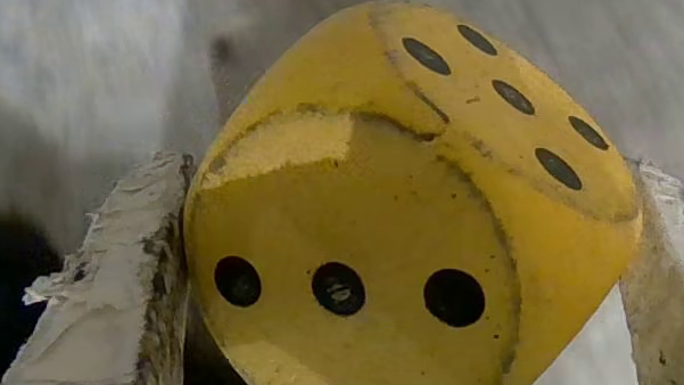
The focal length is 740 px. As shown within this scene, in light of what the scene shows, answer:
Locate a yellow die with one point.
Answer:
(396, 232)

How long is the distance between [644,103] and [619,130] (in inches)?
0.70

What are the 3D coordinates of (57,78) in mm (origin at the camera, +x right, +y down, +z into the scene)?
(-155, -62, 400)

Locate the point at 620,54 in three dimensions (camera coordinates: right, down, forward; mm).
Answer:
(125, -62, 332)

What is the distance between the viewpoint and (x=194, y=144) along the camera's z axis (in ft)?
1.341

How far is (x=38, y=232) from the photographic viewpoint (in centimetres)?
47.9

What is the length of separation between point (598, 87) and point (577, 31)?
0.030 m

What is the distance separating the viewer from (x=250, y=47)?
367 mm

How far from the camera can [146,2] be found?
1.187 ft

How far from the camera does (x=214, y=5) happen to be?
14.00 inches

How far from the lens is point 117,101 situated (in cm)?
40.2

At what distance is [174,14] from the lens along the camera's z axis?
14.31 inches

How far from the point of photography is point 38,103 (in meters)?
0.414
